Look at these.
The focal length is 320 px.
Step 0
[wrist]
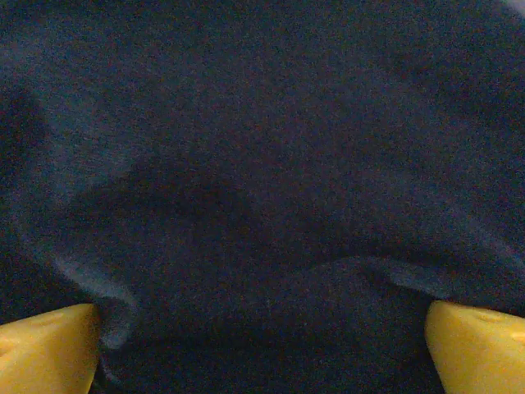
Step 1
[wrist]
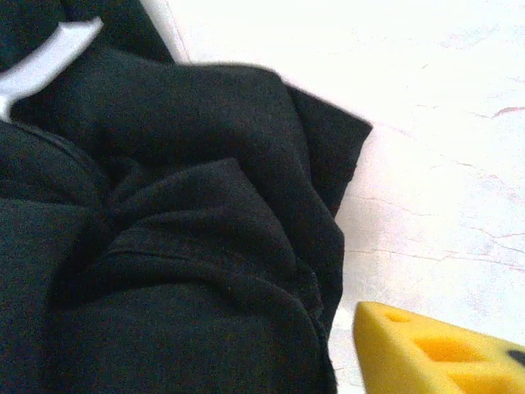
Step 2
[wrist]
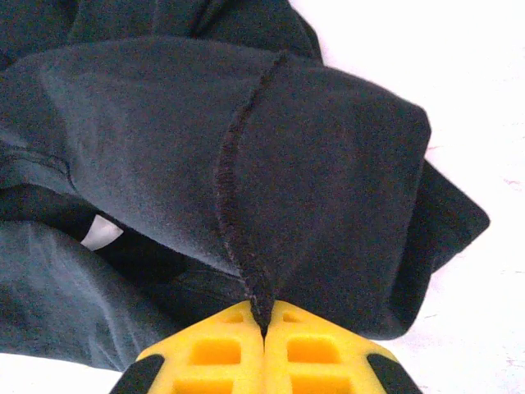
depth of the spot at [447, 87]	7.6 inches.
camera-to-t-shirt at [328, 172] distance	6.5 inches.
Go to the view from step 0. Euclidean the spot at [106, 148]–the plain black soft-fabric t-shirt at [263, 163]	2.0 inches.
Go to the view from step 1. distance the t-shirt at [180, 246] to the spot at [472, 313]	5.4 inches.
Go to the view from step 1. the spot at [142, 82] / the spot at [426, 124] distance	4.5 inches.
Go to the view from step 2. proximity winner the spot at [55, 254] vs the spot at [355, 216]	The spot at [355, 216].
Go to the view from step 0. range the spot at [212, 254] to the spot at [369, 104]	2.7 inches.
